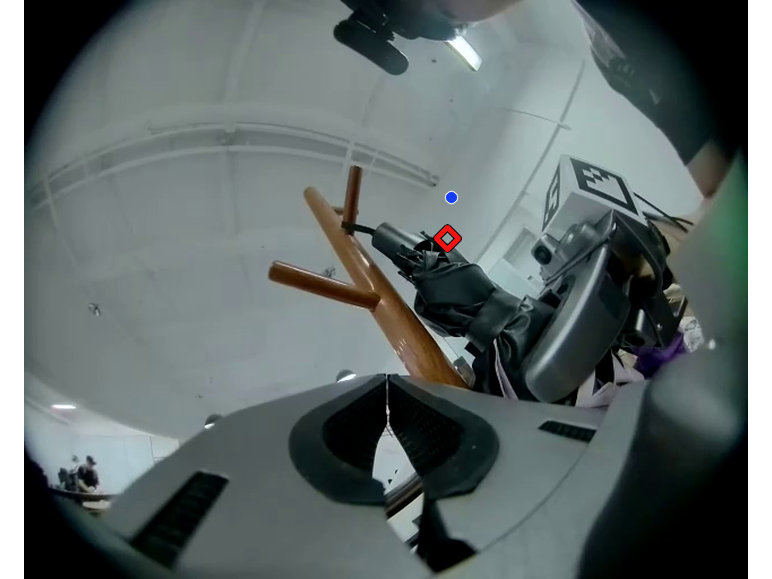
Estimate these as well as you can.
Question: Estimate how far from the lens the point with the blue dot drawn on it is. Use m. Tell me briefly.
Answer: Depth: 2.65 m.

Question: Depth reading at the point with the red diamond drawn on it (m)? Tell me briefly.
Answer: Roughly 2.89 m.

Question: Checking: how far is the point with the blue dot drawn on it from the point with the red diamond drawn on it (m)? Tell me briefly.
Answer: Around 0.72 m, point to point.

